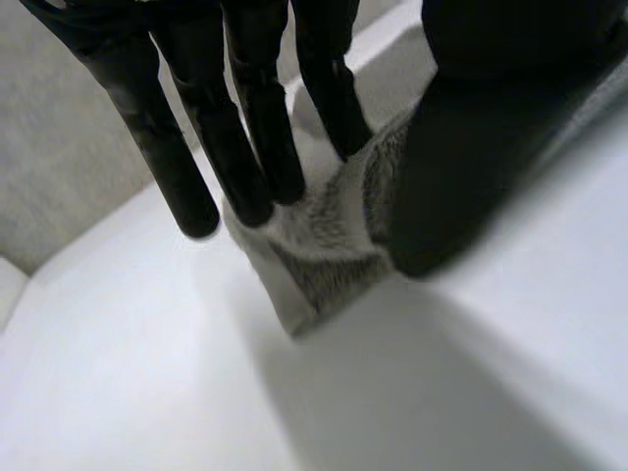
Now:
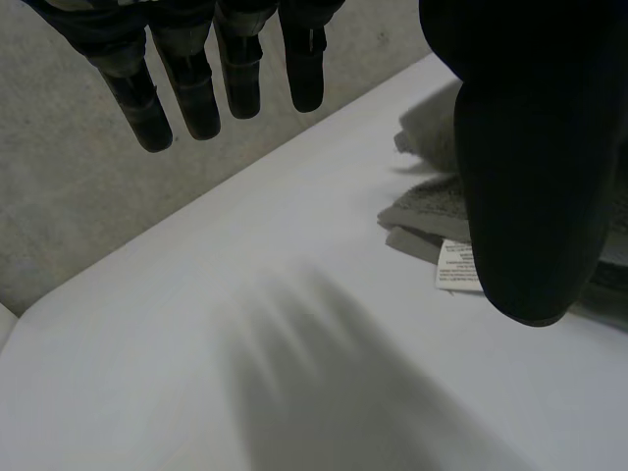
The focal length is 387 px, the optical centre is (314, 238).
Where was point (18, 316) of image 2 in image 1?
[29, 276]
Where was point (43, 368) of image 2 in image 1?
[49, 314]
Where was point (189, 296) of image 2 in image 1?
[172, 241]
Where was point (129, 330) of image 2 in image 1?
[119, 275]
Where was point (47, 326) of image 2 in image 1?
[53, 281]
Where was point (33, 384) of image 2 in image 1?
[41, 327]
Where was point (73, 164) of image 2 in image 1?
[63, 129]
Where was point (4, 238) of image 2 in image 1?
[8, 204]
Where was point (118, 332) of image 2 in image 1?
[110, 277]
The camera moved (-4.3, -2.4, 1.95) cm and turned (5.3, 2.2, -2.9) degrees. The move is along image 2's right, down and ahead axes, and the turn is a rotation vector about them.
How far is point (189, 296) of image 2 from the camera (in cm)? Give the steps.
In image 1: (172, 241)
Lens distortion: small
Without the rotation = (172, 241) rotated by (-5.3, -2.2, 2.9) degrees = (153, 270)
Parallax in x = 153 - 189 = -36 px
Pixels from centre = 153 - 314 = -161 px
Depth = (focal length · move right - pixels from centre · move ahead) / parallax = (387 · (-4.3) - (-161) · 1.95) / (-36) = (-1664.1 - (-313.95)) / (-36) = -1350.15 / (-36) = 37.5 cm
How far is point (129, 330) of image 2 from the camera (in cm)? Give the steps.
In image 1: (119, 275)
Lens distortion: small
Without the rotation = (119, 275) rotated by (-5.3, -2.2, 2.9) degrees = (95, 302)
Parallax in x = 95 - 129 = -34 px
Pixels from centre = 95 - 314 = -219 px
Depth = (focal length · move right - pixels from centre · move ahead) / parallax = (387 · (-4.3) - (-219) · 1.95) / (-34) = (-1664.1 - (-427.05)) / (-34) = -1237.05 / (-34) = 36.4 cm
